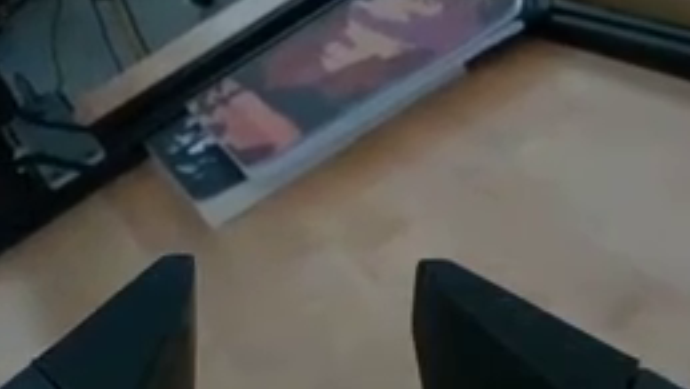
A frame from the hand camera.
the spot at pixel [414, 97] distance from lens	57.7 centimeters
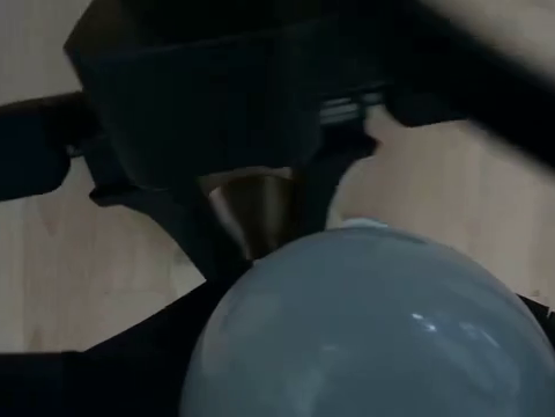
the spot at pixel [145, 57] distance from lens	7.0 centimeters
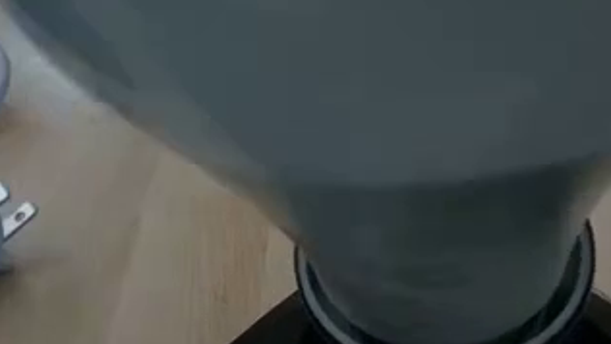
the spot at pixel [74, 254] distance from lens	19.7 centimeters
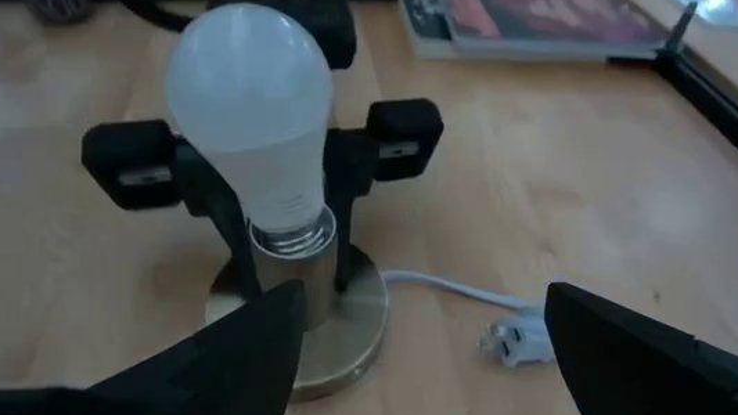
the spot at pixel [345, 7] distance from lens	21.7 centimeters
